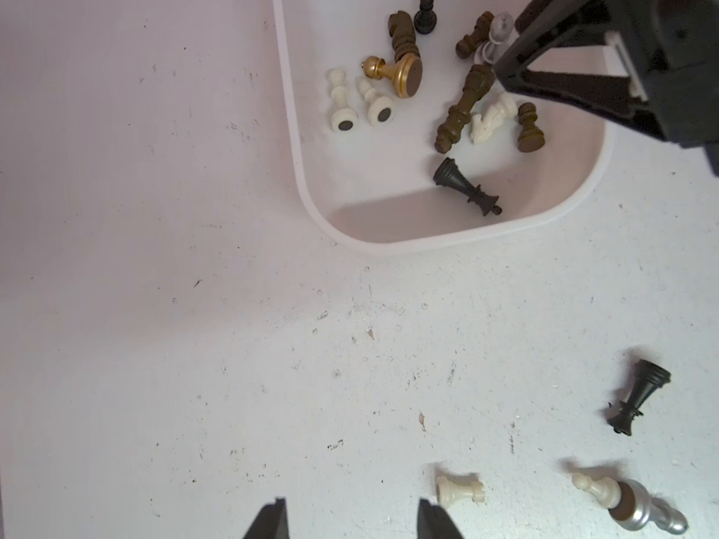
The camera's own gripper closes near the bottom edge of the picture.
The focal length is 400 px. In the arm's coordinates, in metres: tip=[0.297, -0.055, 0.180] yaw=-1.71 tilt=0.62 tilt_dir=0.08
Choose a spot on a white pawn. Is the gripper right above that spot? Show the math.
White pawn: at (344, 118)
Going straight down, the gripper lands at: (388, 421)
Gap right in the image ≈ -0.026 m
Gap up in the image ≈ 0.190 m
Image right, in the arm's axes = (cos(yaw), sin(yaw)) = (cos(-1.71), sin(-1.71)) = (-0.139, -0.990)
Image up, in the arm's axes = (-sin(yaw), cos(yaw)) = (0.990, -0.139)
Move = gap right × image right + gap up × image up = -0.026 × (-0.139, -0.990) + 0.190 × (0.990, -0.139) = (0.192, -0.001) m
Target = tip + move = (0.297, -0.055) + (0.192, -0.001) = (0.489, -0.056) m
Length of the move = √(0.192² + (-0.001)²) = 0.192 m
Lined up (within 0.02 m)? 0.192 ≥ 0.02, so no
